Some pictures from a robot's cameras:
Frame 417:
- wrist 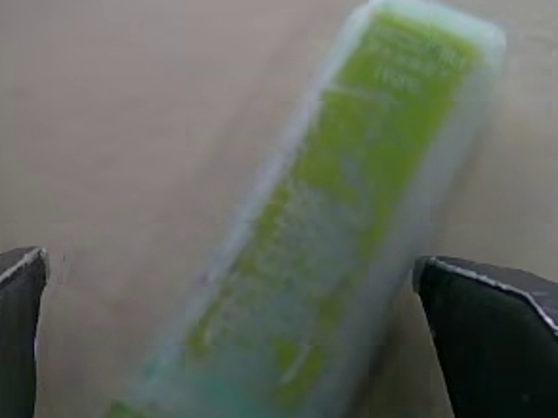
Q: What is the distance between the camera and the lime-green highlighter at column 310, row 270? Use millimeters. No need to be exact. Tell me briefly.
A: 100 millimeters, roughly.
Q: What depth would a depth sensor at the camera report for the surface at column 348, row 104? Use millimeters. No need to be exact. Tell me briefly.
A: The surface at column 348, row 104 sits about 112 millimeters away.
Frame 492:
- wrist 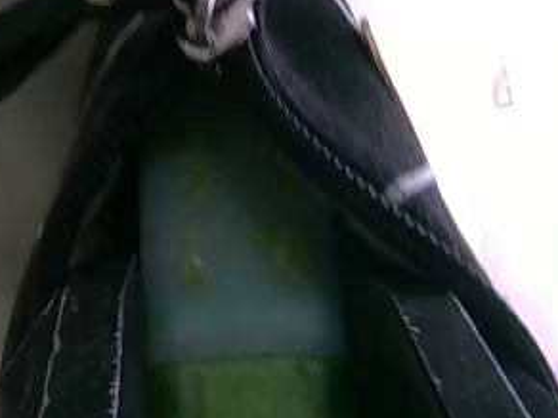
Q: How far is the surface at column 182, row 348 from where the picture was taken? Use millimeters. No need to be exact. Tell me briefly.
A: It's roughly 78 millimeters from the lens.
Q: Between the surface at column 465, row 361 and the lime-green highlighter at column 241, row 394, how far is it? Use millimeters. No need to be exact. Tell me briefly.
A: Somewhere around 22 millimeters.
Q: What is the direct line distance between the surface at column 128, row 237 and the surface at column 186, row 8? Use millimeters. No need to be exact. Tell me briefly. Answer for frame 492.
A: That's roughly 28 millimeters.
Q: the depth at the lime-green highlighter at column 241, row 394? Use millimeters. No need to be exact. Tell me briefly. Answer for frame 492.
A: Somewhere near 77 millimeters.
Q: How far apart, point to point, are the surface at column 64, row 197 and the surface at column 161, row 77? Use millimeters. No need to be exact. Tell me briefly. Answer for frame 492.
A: My estimate is 18 millimeters.
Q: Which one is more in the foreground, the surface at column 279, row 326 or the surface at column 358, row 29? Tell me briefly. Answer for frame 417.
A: The surface at column 279, row 326 is nearer the lens.
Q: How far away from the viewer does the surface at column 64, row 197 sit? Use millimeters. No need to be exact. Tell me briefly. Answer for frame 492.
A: About 85 millimeters from the camera.
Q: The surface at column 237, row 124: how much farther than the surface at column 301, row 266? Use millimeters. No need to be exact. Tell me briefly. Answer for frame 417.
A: My estimate is 28 millimeters.
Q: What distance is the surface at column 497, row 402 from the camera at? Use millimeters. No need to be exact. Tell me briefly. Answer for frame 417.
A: About 85 millimeters from the camera.
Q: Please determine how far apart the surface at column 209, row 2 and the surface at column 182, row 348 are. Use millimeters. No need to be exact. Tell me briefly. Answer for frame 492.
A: Roughly 36 millimeters.
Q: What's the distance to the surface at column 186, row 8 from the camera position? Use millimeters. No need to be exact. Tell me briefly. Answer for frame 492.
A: The camera is 78 millimeters from the surface at column 186, row 8.
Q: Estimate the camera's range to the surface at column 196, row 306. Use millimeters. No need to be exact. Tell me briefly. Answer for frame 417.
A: About 98 millimeters.
